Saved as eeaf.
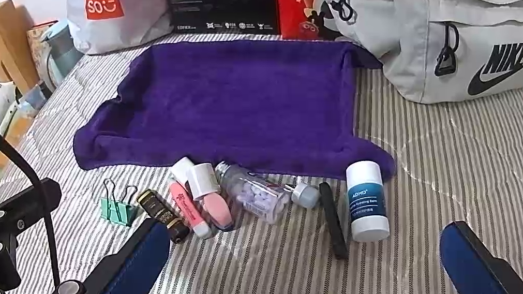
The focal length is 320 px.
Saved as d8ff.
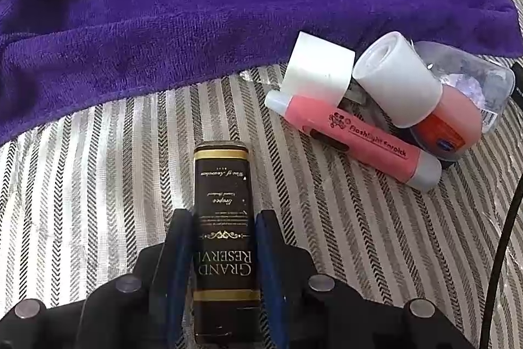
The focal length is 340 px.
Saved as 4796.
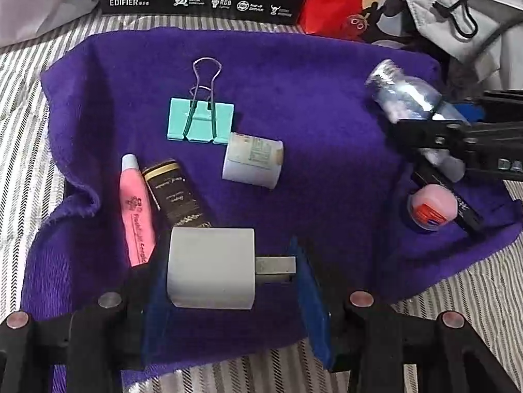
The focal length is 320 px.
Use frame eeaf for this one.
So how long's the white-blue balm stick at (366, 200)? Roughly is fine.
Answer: About 8 cm, I think.
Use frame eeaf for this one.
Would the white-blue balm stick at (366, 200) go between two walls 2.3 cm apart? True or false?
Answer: False.
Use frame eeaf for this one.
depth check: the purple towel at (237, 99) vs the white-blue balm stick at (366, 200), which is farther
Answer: That's the purple towel.
